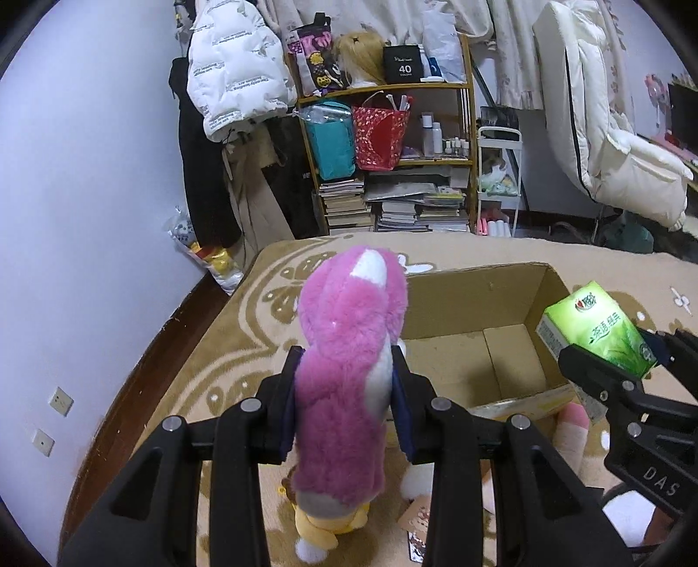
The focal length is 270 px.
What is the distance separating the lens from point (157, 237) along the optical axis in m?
0.924

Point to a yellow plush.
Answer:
(323,528)

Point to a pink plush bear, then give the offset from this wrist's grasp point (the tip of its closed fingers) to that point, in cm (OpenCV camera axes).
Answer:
[349,362], offset (0.2, -0.8, -4.1)

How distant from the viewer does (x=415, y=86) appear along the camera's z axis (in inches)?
30.58

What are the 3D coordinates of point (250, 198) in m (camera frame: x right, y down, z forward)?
(-0.399, -0.360, 1.038)

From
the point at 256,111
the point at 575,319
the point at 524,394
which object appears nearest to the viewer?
the point at 575,319

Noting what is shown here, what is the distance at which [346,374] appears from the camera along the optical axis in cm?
8.8

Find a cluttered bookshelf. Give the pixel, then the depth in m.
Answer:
[392,153], 0.917 m

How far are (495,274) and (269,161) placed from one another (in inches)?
40.47

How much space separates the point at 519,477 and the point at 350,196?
113.6 centimetres

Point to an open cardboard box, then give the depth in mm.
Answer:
[475, 301], 286 mm

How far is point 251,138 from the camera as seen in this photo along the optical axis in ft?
3.022

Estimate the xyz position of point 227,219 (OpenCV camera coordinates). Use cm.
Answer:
(-48.3, -26.5, 100.2)

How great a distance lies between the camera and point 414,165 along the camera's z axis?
1.026m

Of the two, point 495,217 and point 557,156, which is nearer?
point 557,156

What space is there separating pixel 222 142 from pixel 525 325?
105.5cm

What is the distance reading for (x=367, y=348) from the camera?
0.091 metres

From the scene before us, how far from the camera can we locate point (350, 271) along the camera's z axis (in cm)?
9.5

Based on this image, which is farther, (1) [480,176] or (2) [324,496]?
(1) [480,176]

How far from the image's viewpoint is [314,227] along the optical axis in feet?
4.151

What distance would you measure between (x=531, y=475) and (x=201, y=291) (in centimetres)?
139.2
